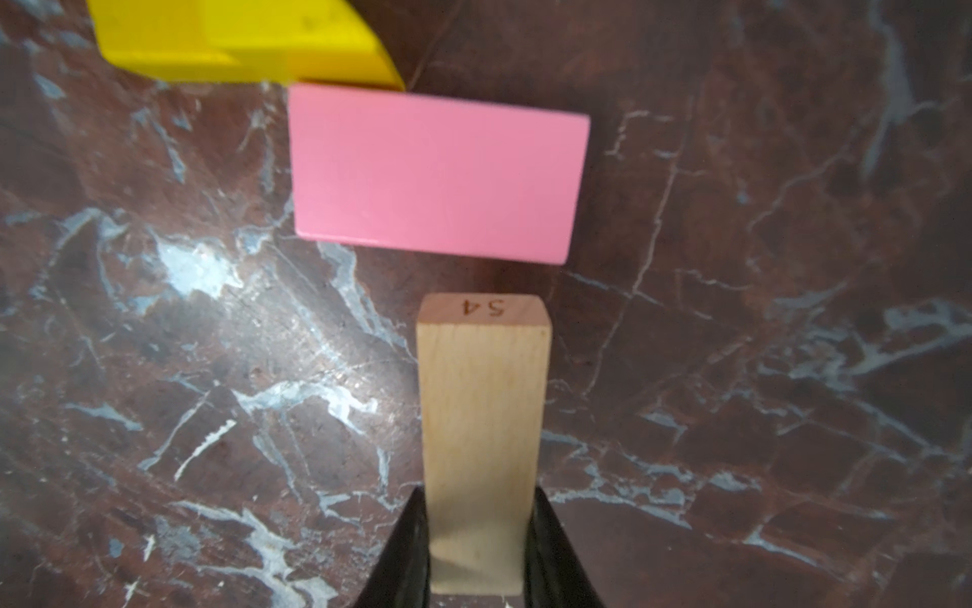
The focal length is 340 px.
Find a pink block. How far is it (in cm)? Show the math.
Pixel: (420, 174)
Edges: (291, 160), (578, 189)
Apparent span = sqrt((578 - 291)**2 + (189 - 160)**2) = 288 px
Physical span ~ 6.0 cm
Depth = focal length * physical span / apparent span = 340 * 6.0 / 288 = 7.1 cm
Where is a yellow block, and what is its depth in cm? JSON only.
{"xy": [190, 41], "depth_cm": 6.4}
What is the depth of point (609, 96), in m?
0.081
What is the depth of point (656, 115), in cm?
8.2
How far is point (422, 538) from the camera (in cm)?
7.5
